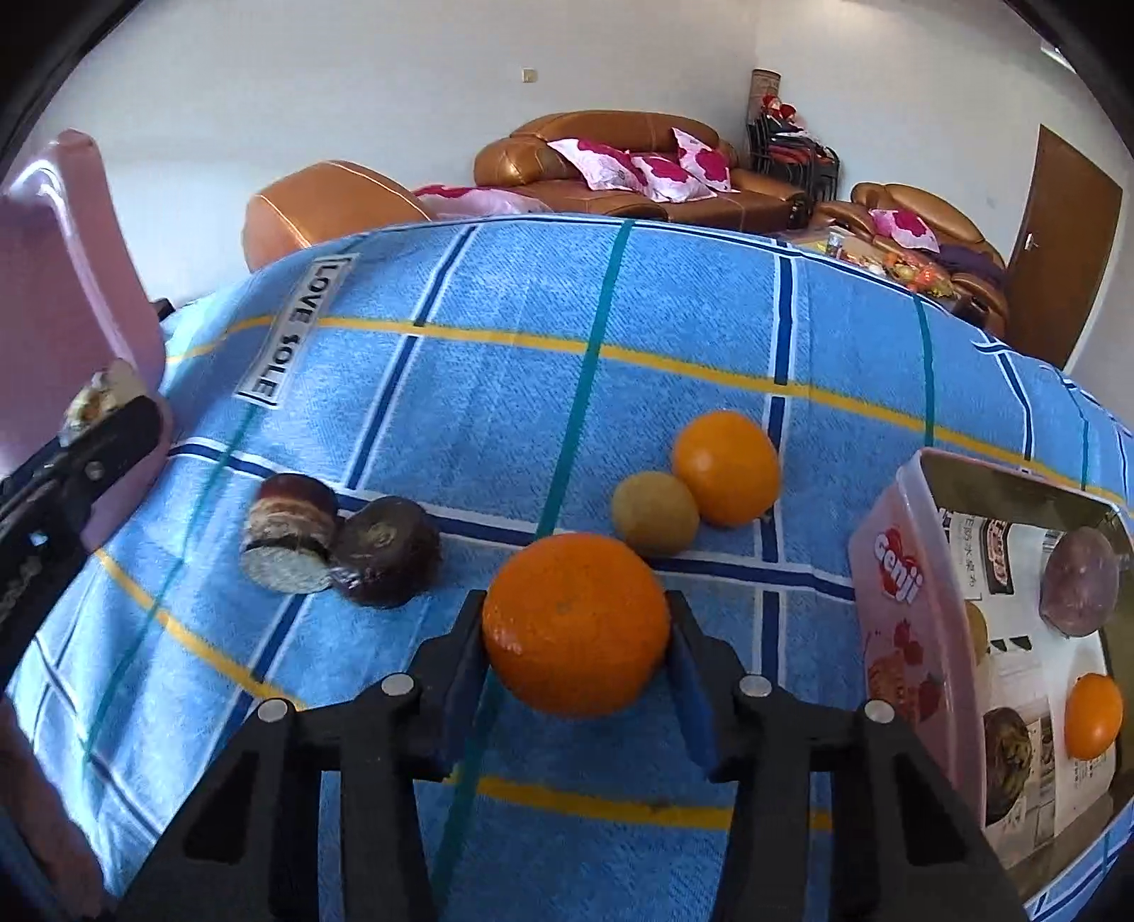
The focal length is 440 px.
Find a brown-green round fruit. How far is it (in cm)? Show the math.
Position in the image: (655, 516)
Edges: (612, 513), (697, 513)
Span in the image = 697 - 612 = 85 px
Physical span ≈ 2.7 cm
Distance from the camera = focal length * physical span / span in the image = 440 * 2.7 / 85 = 14.0 cm
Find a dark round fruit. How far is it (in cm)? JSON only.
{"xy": [388, 549], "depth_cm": 11.7}
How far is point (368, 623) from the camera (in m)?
0.122
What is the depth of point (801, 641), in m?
0.117
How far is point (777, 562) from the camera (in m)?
0.136
